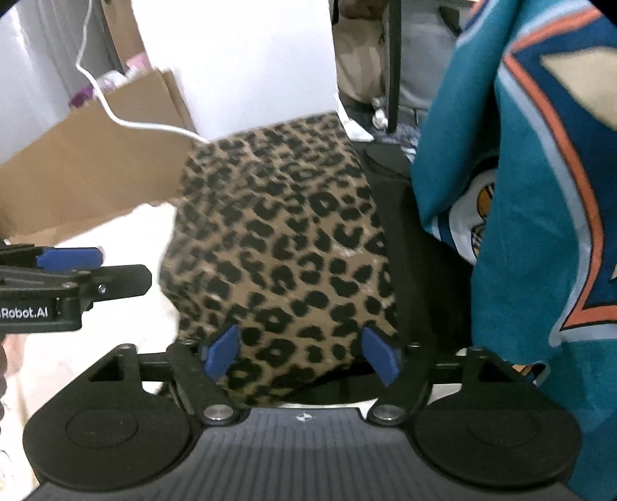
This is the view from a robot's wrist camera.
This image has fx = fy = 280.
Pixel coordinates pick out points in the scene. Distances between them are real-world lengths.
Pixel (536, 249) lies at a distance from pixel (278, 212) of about 21 centimetres.
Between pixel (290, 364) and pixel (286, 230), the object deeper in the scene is pixel (286, 230).
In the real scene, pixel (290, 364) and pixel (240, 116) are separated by 33 centimetres, point to point.
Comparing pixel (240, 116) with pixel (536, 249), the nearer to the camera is pixel (536, 249).
